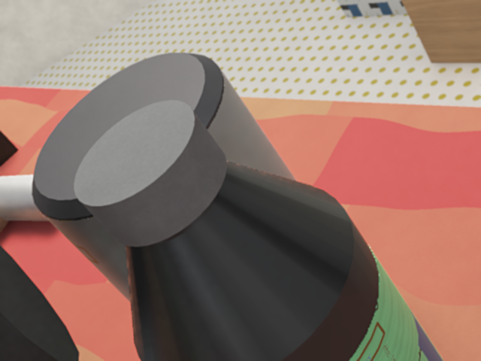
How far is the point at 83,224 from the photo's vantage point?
237 millimetres

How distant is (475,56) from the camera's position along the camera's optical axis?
153.5cm

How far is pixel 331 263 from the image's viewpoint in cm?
17.1

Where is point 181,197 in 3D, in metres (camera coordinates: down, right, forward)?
(0.003, -0.012, 0.157)

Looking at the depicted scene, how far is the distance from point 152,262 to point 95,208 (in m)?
0.018

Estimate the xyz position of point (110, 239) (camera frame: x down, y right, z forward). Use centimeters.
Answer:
(1.8, -3.9, 23.9)

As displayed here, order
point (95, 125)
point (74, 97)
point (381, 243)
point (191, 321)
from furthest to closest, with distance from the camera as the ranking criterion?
1. point (74, 97)
2. point (381, 243)
3. point (95, 125)
4. point (191, 321)

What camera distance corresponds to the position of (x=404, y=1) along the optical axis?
1.527 metres

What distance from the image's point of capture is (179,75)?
0.837 feet

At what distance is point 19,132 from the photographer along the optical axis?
1.877 ft

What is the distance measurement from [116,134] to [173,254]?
3.0 cm

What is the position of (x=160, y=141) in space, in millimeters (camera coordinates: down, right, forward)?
(-8, -16, 162)

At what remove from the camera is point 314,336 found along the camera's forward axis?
16.6cm

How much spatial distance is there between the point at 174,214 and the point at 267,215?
0.022 m

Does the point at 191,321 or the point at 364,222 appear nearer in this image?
the point at 191,321

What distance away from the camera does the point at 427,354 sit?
203 millimetres

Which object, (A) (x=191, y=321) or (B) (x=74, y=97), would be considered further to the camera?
(B) (x=74, y=97)

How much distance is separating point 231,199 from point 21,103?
476mm

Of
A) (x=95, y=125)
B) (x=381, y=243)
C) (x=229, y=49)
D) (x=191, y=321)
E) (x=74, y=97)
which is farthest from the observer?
(x=229, y=49)

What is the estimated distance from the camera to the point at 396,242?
0.312 meters

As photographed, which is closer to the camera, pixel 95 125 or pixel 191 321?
pixel 191 321

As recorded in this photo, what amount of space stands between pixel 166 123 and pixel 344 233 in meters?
0.047

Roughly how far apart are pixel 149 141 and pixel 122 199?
0.053 feet
